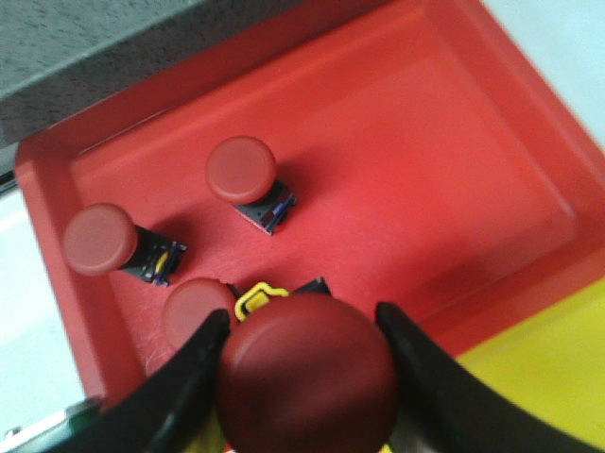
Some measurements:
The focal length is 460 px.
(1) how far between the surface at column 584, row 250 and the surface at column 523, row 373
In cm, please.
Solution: 7.6 centimetres.
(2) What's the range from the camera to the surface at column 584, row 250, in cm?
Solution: 25.8 centimetres.
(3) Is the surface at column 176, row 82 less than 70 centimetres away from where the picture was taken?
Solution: Yes.
